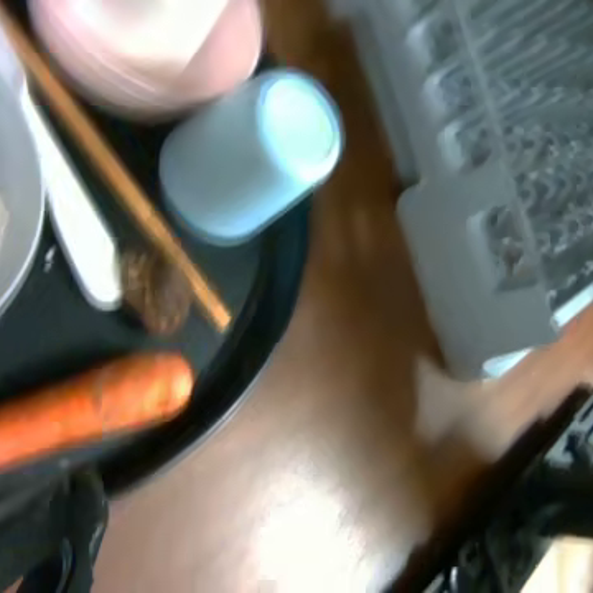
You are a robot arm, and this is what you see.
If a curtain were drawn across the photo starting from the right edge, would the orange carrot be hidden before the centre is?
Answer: no
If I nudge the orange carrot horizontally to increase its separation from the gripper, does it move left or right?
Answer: left
